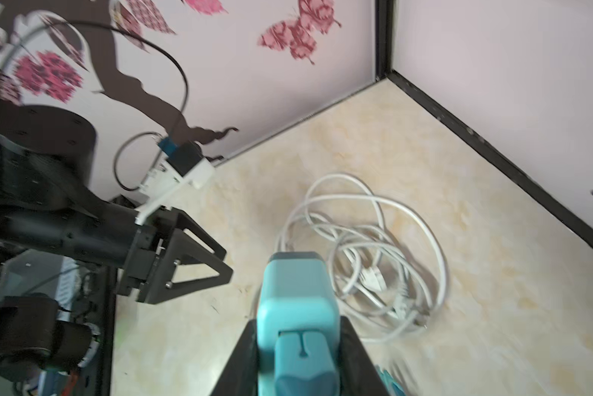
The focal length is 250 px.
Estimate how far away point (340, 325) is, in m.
0.079
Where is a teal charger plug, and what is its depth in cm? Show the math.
Location: (297, 319)
Endpoints: (256, 338), (339, 338)
Apparent size = 339 − 256 = 83 px
Physical size ≈ 2.5 cm
Depth = focal length × physical size ÷ apparent size = 250 × 2.5 ÷ 83 = 7.5 cm
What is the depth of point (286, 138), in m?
0.589
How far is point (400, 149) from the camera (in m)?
0.495
